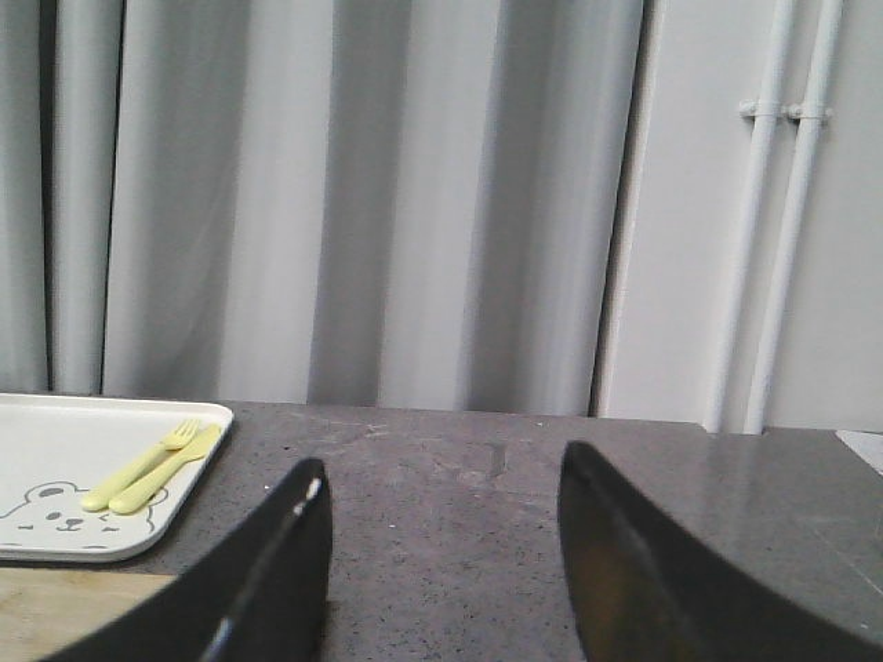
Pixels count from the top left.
State whether the wooden cutting board at [50, 607] appears left or right of the gripper. left
would 30 cm of forward travel leave the gripper short of the wooden cutting board at [50, 607] no
